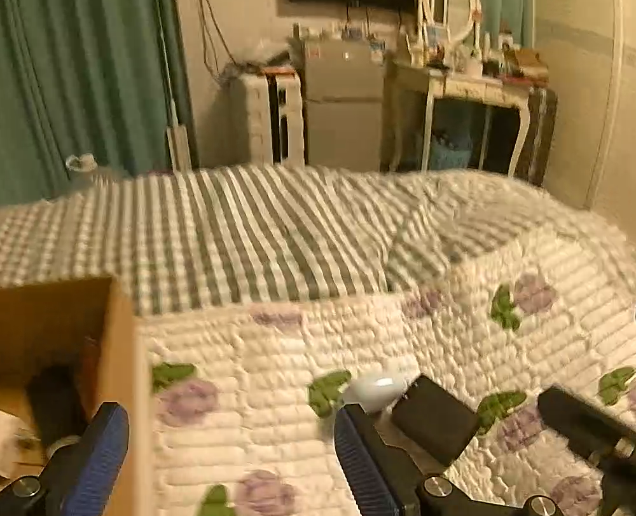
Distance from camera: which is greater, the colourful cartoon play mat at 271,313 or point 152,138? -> Not in frame.
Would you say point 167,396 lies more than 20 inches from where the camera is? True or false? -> False.
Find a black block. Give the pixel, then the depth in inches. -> 435,422, 10.4 inches
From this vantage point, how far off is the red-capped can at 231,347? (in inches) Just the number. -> Not in this picture.
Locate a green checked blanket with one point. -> 219,244
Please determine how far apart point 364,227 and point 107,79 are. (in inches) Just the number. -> 76.5
